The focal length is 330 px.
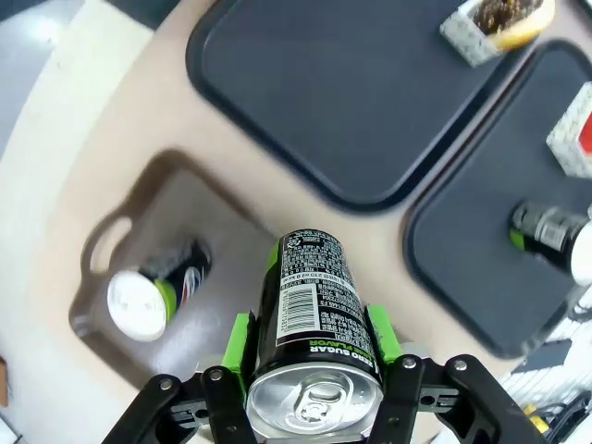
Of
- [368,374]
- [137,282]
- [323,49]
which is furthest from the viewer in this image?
[323,49]

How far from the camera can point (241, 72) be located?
286 mm

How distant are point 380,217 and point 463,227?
9.1cm

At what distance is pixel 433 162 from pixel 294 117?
14.0cm

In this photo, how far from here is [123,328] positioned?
0.758 feet

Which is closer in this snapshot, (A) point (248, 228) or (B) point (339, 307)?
(B) point (339, 307)

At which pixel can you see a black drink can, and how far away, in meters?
(313, 311), 0.120 meters

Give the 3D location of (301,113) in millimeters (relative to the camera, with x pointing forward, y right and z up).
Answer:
(295, -1, 117)

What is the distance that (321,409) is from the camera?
104 mm

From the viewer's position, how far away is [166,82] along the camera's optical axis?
29.2 centimetres

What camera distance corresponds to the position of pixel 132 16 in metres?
0.271

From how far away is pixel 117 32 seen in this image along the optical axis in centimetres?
27.6

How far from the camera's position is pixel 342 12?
10.47 inches

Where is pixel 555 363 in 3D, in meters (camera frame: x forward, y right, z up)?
(0.531, 0.538, -0.266)

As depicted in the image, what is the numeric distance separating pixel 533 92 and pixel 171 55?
0.382m

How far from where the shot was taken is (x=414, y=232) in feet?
1.057

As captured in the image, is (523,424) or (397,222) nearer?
(523,424)

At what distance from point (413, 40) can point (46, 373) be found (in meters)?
0.689
